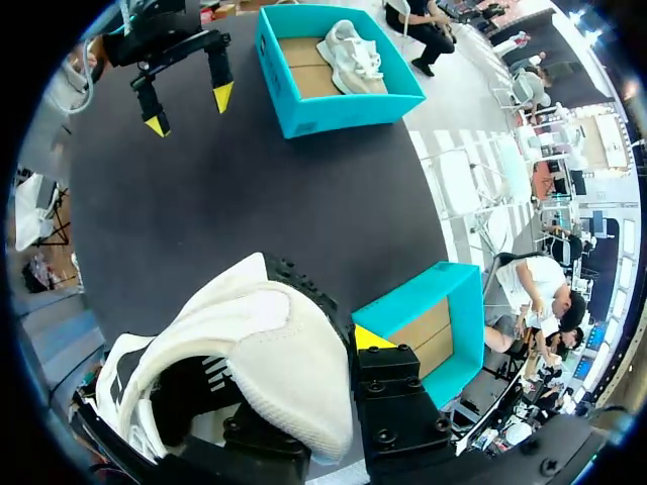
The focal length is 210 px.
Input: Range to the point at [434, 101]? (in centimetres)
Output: 156 cm
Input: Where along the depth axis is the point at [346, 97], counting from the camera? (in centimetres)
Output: 30 cm
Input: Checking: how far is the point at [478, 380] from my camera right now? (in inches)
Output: 84 in
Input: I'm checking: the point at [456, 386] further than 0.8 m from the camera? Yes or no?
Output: no
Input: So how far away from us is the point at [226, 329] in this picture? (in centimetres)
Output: 7 cm
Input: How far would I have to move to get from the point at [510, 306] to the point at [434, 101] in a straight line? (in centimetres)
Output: 192 cm
